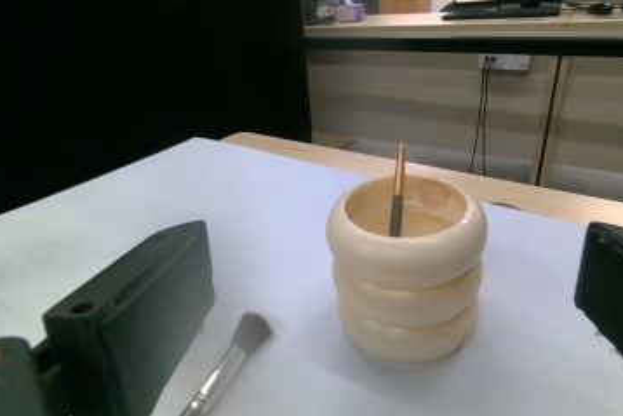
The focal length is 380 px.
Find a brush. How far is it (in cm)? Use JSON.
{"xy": [253, 326], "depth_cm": 27.2}
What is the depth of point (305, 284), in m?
0.329
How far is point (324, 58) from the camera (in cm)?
175.8
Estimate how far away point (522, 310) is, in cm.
28.6
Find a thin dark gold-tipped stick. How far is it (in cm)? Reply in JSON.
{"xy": [397, 204], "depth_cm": 26.0}
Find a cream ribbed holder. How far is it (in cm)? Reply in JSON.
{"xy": [408, 277], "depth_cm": 21.1}
